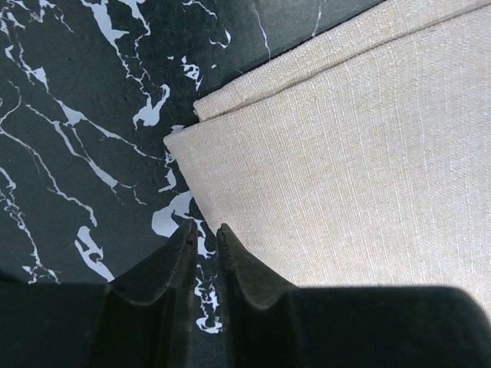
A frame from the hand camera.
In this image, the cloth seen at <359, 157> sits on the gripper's right.
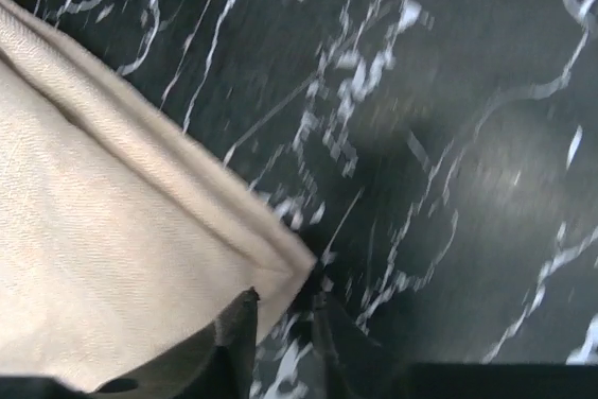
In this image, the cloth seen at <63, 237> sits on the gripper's left.
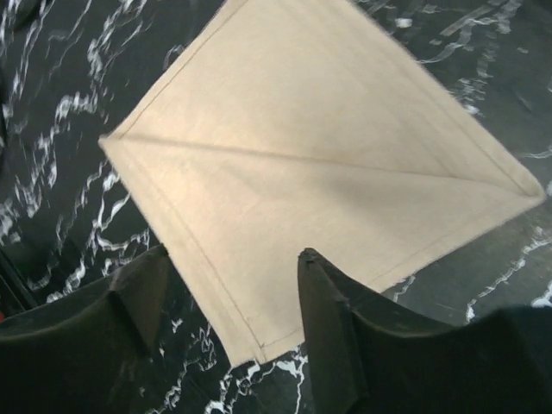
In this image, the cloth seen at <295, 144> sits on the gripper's right.
